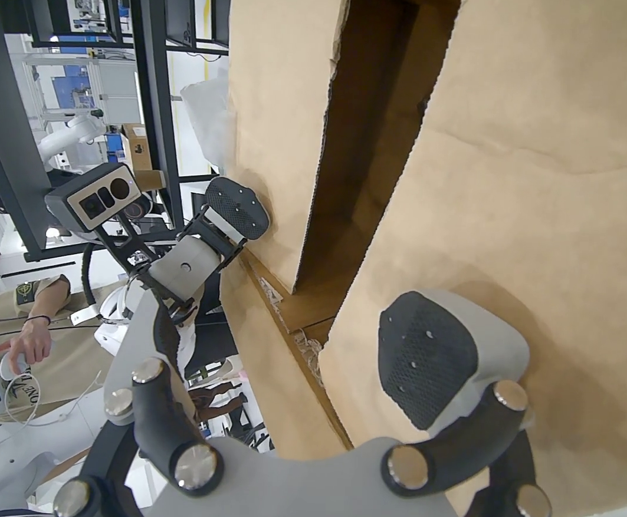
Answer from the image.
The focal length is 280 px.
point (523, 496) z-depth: 6.0 cm
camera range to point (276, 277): 27.5 cm
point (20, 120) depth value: 60.4 cm
